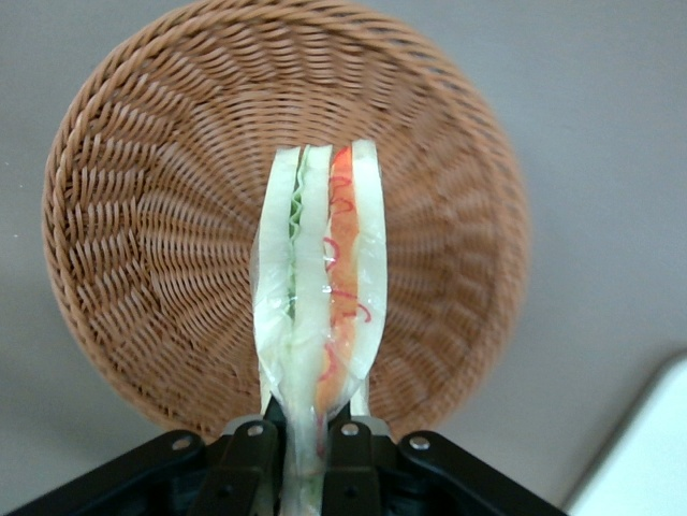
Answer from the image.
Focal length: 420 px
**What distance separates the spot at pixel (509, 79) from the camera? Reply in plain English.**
Its depth is about 10.5 inches.

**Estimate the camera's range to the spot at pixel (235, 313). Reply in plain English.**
It's about 12.0 inches away.

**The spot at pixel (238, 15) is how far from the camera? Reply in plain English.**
8.4 inches from the camera.

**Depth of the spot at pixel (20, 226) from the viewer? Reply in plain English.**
Estimated at 12.1 inches.

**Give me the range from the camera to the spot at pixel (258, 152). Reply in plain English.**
10.8 inches from the camera.

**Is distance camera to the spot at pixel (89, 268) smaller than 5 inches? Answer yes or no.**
no

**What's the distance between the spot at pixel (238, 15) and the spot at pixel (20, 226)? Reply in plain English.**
I'd say 9.1 inches.

